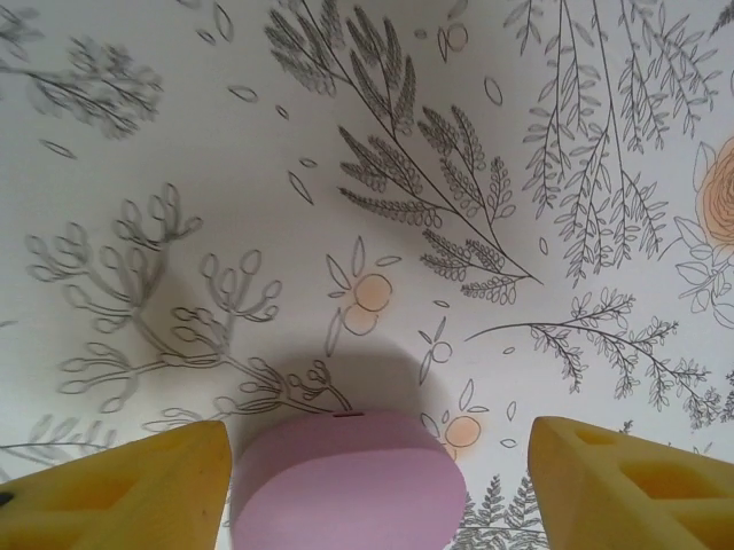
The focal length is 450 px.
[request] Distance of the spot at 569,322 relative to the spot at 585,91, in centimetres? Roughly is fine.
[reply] 7 cm
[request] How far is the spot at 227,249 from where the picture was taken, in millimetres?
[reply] 105 mm
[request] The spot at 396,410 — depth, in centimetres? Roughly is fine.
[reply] 13 cm
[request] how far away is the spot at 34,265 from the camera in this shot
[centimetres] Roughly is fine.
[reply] 9 cm
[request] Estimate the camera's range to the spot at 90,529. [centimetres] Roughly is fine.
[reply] 5 cm
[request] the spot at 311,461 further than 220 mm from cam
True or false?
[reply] False
